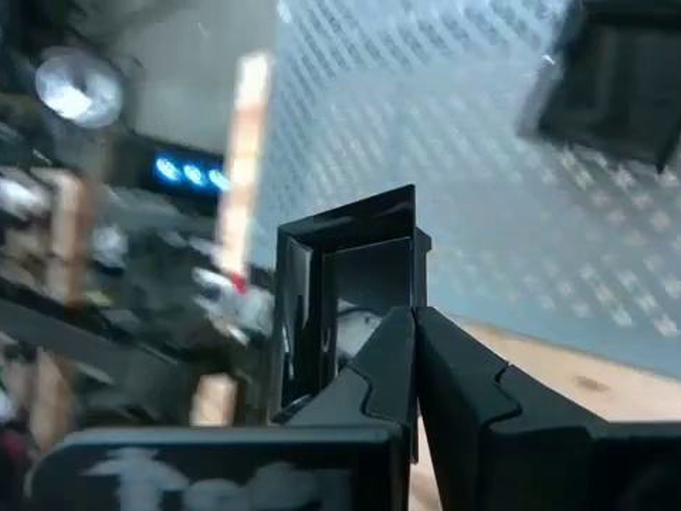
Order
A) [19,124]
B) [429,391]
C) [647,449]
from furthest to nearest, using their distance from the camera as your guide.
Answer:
[19,124]
[429,391]
[647,449]

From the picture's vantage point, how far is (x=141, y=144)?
1.956 m

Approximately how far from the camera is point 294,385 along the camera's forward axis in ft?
0.467

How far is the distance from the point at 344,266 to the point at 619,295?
25.2 cm

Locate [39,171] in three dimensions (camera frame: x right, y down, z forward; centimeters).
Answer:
(-95.8, -27.0, 154.4)

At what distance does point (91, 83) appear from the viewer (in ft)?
10.438

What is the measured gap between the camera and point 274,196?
1.979 feet

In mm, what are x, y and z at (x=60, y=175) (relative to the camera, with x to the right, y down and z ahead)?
(-813, -234, 1406)

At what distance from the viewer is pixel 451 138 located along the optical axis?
420 mm

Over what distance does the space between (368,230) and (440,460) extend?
7.4cm

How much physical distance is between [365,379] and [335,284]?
82 millimetres

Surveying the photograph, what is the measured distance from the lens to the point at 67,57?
3127 mm

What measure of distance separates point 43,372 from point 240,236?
1095 mm

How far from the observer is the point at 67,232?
4.456 ft

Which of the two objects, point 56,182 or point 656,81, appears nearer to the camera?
point 656,81

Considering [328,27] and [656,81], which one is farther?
[328,27]

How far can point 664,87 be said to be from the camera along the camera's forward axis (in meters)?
0.156

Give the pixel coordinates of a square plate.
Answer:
[356, 331]
